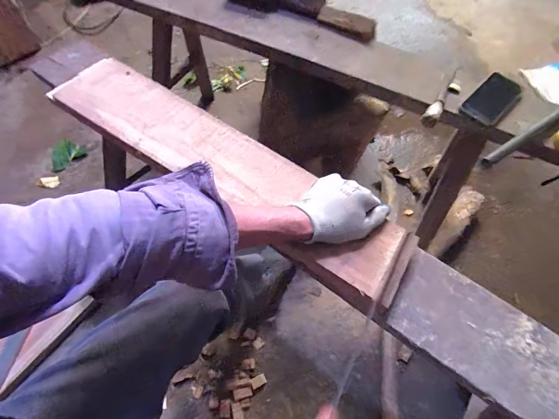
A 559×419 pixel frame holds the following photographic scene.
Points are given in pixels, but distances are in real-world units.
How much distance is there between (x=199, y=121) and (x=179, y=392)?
0.641m

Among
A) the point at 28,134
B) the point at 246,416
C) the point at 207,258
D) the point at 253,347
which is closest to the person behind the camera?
the point at 207,258

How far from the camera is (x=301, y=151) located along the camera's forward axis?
3.180ft

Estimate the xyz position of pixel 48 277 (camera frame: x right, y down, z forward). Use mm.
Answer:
(-174, 51, 242)

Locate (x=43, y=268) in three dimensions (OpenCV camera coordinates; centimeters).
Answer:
(-17.4, 4.3, 23.7)

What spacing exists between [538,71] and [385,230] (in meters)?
1.626

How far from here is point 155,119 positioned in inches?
21.71

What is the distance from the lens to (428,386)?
31.62 inches

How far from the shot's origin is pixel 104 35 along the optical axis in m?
1.397

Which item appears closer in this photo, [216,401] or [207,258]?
[207,258]

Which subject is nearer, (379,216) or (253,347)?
(379,216)

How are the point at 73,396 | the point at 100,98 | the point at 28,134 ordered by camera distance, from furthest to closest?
the point at 28,134, the point at 100,98, the point at 73,396

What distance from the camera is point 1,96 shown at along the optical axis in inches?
47.42

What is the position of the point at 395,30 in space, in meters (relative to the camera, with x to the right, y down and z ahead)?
(0.638, -0.987, 1.774)

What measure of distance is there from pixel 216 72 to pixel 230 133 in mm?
991

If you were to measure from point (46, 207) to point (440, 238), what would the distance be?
1.021 metres

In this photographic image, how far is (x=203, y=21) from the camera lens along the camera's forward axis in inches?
30.66

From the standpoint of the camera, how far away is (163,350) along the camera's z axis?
1.374 feet

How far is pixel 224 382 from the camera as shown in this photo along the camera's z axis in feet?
2.588

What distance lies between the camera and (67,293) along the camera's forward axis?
260mm

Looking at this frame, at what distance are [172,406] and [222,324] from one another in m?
0.467

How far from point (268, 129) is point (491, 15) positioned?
1632mm
